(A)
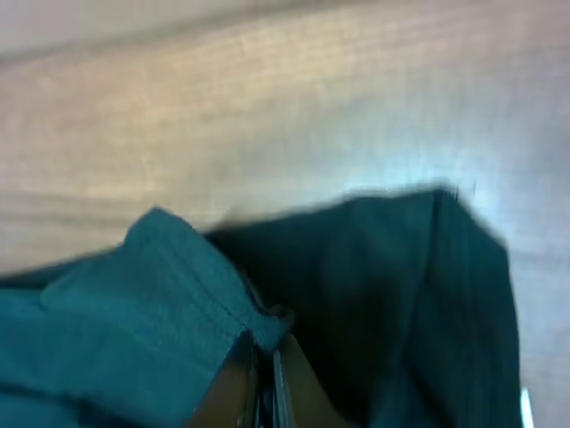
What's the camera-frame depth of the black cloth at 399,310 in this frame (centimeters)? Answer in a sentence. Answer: In this image, the depth of the black cloth at 399,310 is roughly 21.9 cm.
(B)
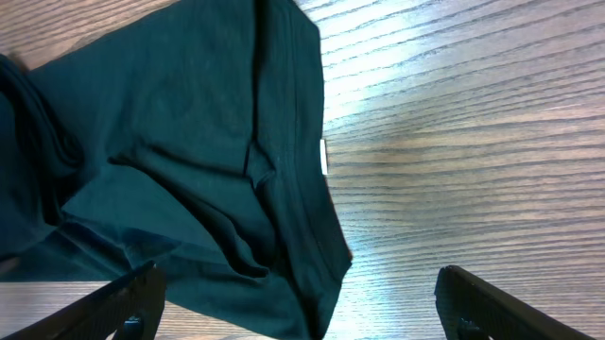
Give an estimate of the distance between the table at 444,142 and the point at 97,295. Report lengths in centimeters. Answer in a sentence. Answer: The table at 444,142 and the point at 97,295 sit about 20.2 cm from each other.
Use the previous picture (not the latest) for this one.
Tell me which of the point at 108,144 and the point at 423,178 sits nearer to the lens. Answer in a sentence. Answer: The nearer to the camera, of the point at 108,144 and the point at 423,178, is the point at 423,178.
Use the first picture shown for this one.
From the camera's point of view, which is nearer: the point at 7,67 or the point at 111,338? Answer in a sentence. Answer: Looking at the point at 7,67 and the point at 111,338, what sits nearer the lens is the point at 111,338.
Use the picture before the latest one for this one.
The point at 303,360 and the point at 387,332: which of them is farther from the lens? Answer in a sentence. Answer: Of the point at 303,360 and the point at 387,332, the more distant from the viewpoint is the point at 387,332.
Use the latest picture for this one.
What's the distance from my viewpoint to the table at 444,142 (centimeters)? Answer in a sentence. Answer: The depth of the table at 444,142 is 20.4 cm.
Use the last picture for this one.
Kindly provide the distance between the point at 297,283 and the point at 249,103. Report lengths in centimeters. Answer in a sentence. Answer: The straight-line distance between the point at 297,283 and the point at 249,103 is 14.5 cm.
